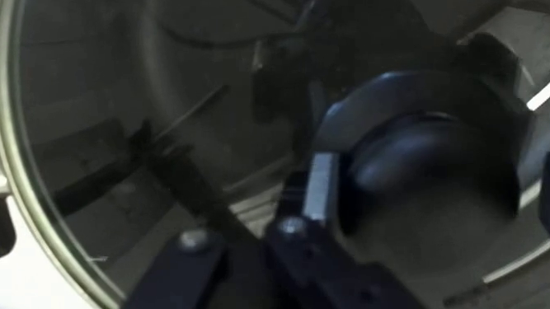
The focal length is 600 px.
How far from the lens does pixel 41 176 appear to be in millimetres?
201

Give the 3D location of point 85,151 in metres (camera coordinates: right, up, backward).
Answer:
(-0.061, 0.001, -0.203)

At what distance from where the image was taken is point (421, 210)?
151 mm

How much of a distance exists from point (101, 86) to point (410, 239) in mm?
108

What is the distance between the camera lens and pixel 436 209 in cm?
15.1

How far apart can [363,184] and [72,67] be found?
0.100 metres

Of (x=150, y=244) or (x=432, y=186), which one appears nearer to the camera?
(x=432, y=186)

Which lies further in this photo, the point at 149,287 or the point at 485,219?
the point at 485,219

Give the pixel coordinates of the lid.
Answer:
[130, 2]

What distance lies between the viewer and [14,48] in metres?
0.185

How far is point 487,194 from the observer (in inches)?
5.93

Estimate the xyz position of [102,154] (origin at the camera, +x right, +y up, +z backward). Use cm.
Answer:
(-5.6, 0.0, -20.5)

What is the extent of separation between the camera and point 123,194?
8.24 inches

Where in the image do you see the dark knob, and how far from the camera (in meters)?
[432, 163], 0.147 meters

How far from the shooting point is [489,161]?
149mm

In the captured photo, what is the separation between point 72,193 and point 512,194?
0.137m

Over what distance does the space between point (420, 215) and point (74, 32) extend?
0.381ft

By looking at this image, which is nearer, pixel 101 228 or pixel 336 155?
pixel 336 155

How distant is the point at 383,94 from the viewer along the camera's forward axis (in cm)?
16.0
